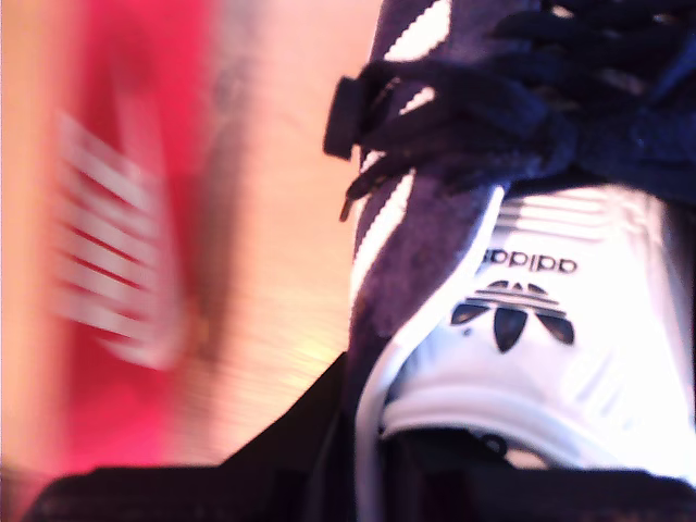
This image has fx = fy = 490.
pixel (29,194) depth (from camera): 10.5 inches
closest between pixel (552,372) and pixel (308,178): pixel (552,372)
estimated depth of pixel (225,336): 9.6 inches
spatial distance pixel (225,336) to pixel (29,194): 5.2 inches
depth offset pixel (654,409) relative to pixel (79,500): 1.0 inches
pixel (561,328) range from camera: 3.3 inches
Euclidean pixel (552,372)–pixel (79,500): 2.6 inches
